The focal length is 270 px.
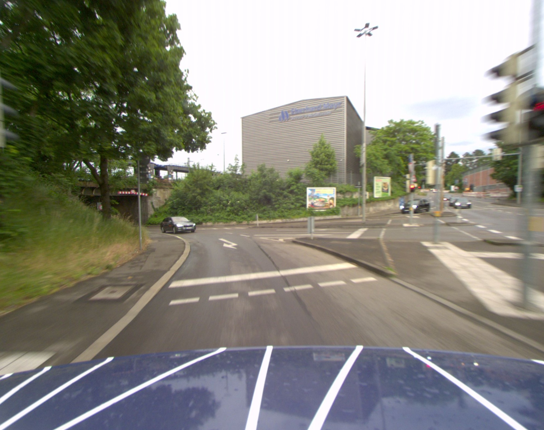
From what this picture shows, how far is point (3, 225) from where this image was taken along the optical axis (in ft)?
18.7

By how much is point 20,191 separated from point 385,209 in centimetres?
3806

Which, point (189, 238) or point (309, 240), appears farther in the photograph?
point (189, 238)

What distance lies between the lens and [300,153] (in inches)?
1651

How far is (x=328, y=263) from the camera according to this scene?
811 cm

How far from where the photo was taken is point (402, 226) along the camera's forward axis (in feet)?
62.5

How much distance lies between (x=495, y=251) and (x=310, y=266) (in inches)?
251

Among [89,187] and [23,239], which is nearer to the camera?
[23,239]

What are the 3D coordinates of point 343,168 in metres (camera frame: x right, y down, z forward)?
(10.55, -6.75, 38.97)

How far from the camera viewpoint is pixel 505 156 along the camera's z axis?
11.6 feet

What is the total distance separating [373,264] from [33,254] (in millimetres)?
8239

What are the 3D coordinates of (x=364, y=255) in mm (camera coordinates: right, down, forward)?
(2970, 1301, 8546)

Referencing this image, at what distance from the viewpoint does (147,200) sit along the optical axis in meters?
36.8

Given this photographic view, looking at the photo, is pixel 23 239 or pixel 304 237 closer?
pixel 23 239

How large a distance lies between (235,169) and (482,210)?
100 ft

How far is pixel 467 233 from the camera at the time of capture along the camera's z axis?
14.1 meters

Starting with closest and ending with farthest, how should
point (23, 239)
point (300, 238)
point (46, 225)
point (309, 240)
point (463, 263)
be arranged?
point (23, 239), point (463, 263), point (46, 225), point (309, 240), point (300, 238)

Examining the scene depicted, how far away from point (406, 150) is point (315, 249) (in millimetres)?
39771

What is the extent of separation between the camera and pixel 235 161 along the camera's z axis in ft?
118

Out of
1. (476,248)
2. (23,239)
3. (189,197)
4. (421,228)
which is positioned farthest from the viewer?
(189,197)

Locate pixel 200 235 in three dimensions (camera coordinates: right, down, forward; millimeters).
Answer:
(-5242, 1518, 19591)

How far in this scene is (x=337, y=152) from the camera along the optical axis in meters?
39.2

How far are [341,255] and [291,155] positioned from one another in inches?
1397
